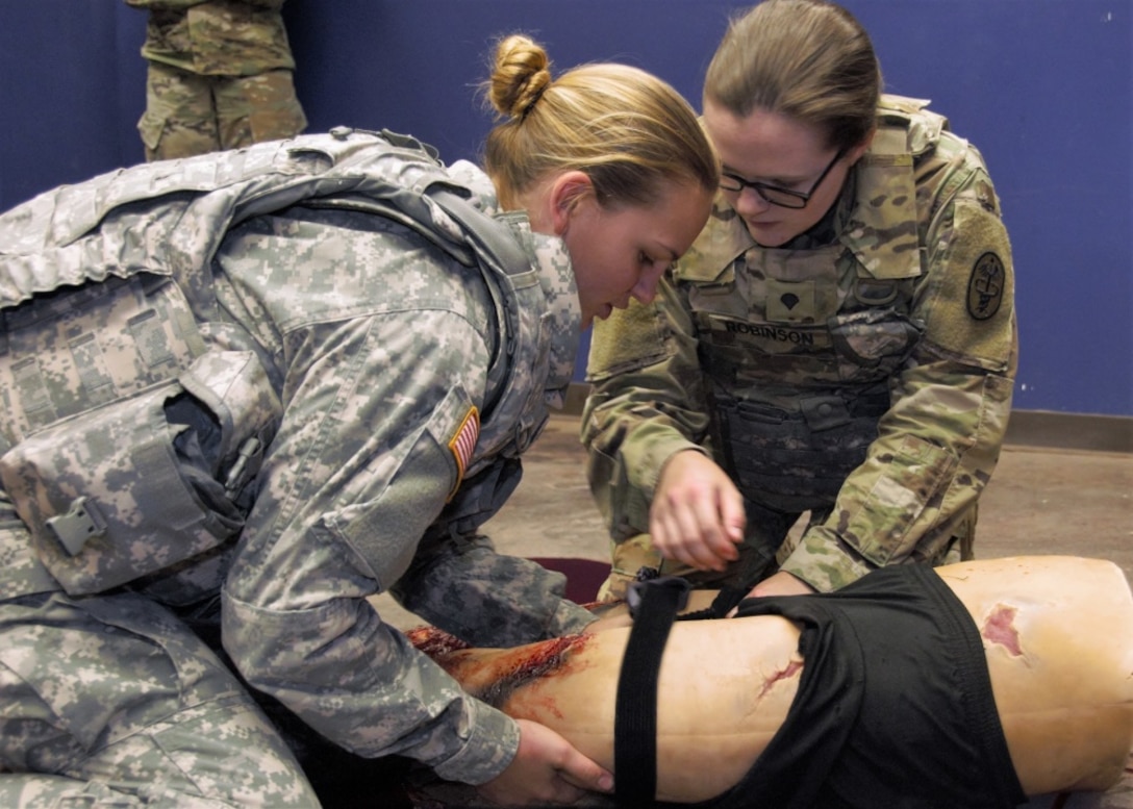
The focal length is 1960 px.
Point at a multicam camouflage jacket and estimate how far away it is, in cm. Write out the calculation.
Location: (827, 361)
Opposite edges: (609, 528), (1001, 226)
Size in the image = sqrt((1001 - 609)**2 + (528 - 226)**2) = 495 px
Physical size ~ 51.5 cm
Distance = focal length * physical size / size in the image = 1960 * 51.5 / 495 = 203.9 cm
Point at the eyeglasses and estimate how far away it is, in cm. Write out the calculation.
Location: (775, 191)
Opposite edges: (721, 187), (845, 155)
Size in the image = sqrt((845 - 721)**2 + (187 - 155)**2) = 128 px
Physical size ~ 12.6 cm
Distance = focal length * physical size / size in the image = 1960 * 12.6 / 128 = 192.9 cm
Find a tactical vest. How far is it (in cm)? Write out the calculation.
Location: (813, 328)
Opposite edges: (746, 495), (902, 100)
Size in the image = sqrt((902 - 746)**2 + (495 - 100)**2) = 425 px
Physical size ~ 45.4 cm
Distance = focal length * physical size / size in the image = 1960 * 45.4 / 425 = 209.4 cm
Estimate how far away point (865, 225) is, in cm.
200.9
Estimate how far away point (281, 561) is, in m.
1.519
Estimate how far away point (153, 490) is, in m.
1.522
